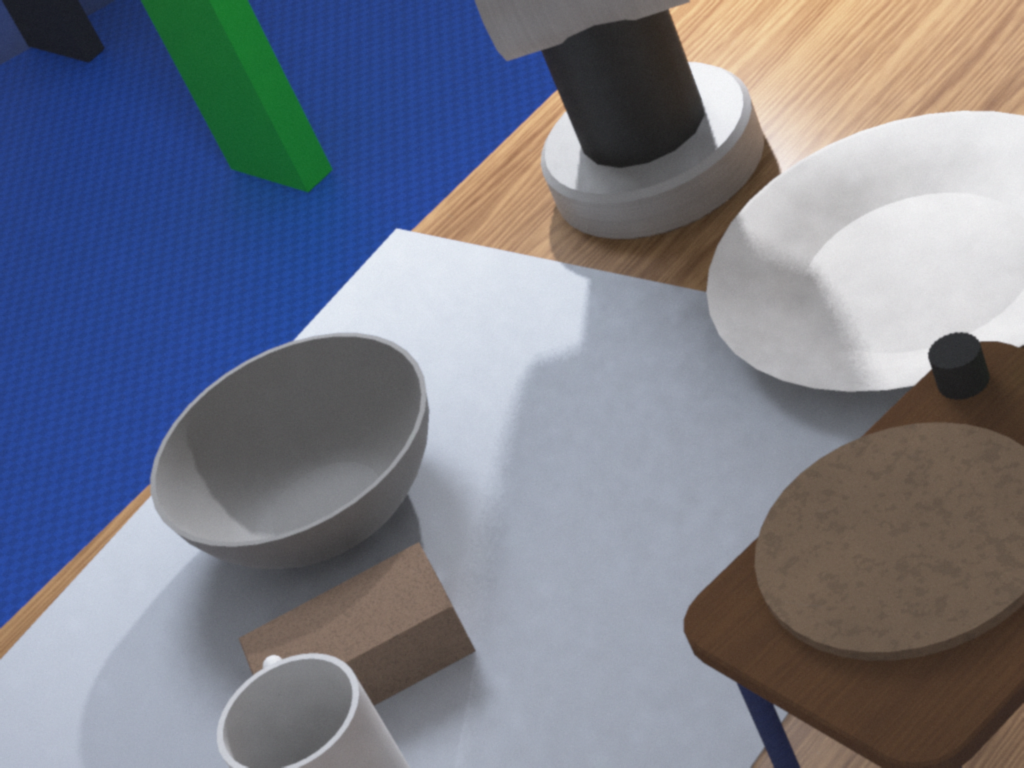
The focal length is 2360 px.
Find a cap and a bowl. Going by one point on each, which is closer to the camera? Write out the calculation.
Cap: at (958, 365), depth ≈ 76.9 cm
Bowl: at (295, 452), depth ≈ 133.1 cm
Compare the depths: 76.9 < 133.1
Closer: cap
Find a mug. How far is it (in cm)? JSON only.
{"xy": [305, 719], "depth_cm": 109.5}
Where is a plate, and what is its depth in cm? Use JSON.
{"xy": [878, 253], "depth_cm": 129.0}
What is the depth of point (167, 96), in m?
3.430
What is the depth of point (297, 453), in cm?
133.1
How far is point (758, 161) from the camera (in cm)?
139.1
